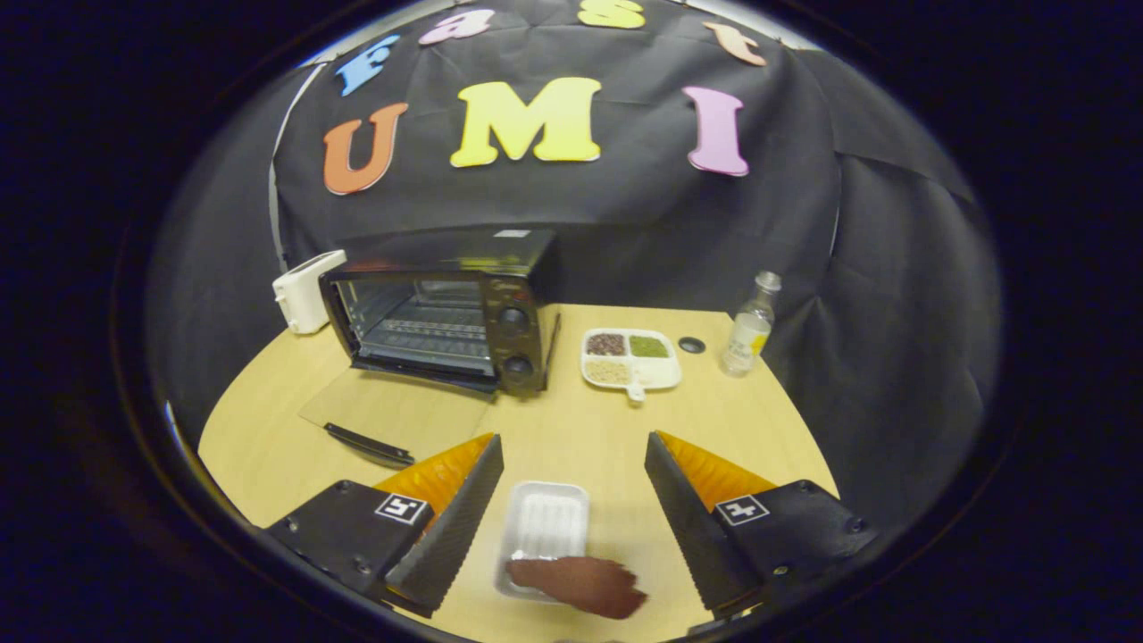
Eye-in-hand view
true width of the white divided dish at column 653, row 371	158 mm
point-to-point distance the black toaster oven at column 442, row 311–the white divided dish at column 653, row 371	404 mm
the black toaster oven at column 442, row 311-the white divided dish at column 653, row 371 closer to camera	The white divided dish
